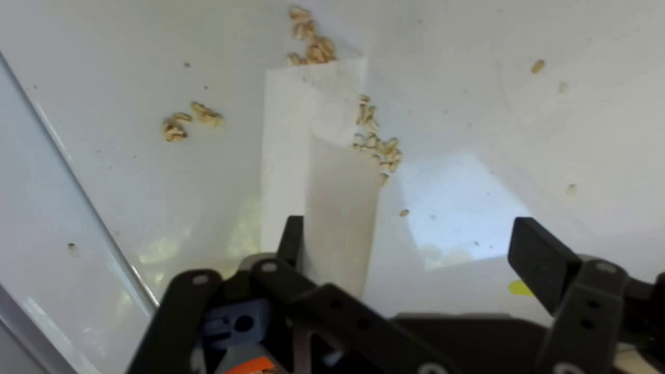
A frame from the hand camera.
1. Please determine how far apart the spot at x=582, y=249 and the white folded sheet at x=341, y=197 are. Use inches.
About 7.4 in apart.
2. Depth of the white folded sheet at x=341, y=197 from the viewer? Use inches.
The white folded sheet at x=341, y=197 sits about 9.6 in away.
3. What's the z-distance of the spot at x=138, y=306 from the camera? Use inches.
I'd estimate 11.2 in.
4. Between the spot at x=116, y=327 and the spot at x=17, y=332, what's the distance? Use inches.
It comes to 2.9 in.
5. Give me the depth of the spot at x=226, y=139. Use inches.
Roughly 8.7 in.
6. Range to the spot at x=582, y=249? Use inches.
It's about 11.2 in away.
